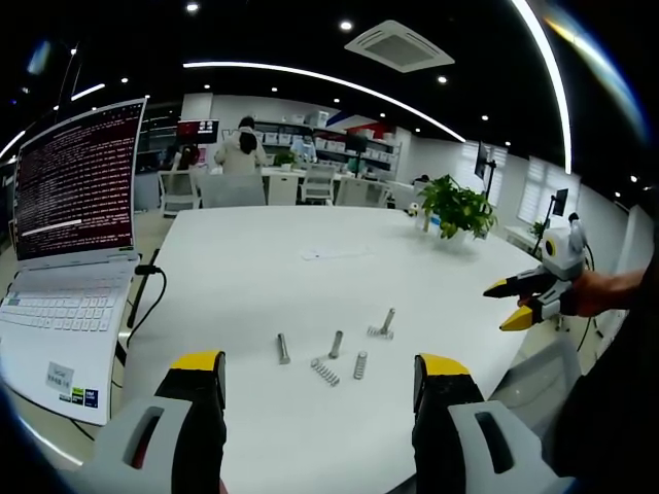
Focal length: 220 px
Q1. Determine whether pixel (442, 404) is located at a distance greater than 0.02 m from the camera. Format: JSON
A1. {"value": true}

Q2. Determine whether pixel (457, 167) is located at a distance greater than 2 m from the camera. Format: JSON
A2. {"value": true}

Q3. Determine whether pixel (193, 131) is located at a distance greater than 2 m from the camera. Format: JSON
A3. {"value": true}

Q4. Determine whether pixel (242, 99) is located at a distance greater than 9.5 m from the camera. Format: JSON
A4. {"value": false}

Q5. Determine whether pixel (280, 197) is located at a distance greater than 1 m from the camera. Format: JSON
A5. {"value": true}

Q6. Determine whether pixel (211, 396) is located at a distance greater than 0.1 m from the camera. Format: JSON
A6. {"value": false}

Q7. For this image, determine the depth of pixel (322, 378). (in m) Format: JSON
A7. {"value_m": 0.30}

Q8. what's the real distance pixel (193, 131) to pixel (457, 167)
(in m) Format: JSON
A8. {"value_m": 6.66}

